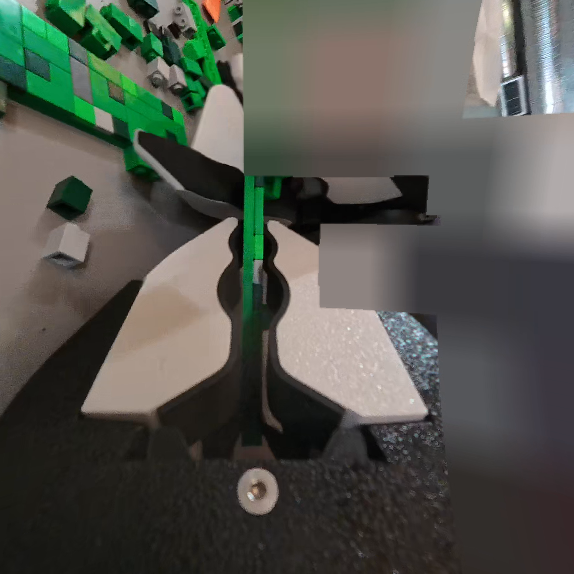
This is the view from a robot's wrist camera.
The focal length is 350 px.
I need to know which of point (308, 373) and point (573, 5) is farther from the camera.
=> point (573, 5)
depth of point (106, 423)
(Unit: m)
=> 0.062
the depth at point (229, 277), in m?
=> 0.097
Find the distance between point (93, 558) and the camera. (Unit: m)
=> 0.045
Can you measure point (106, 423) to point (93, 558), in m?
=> 0.021
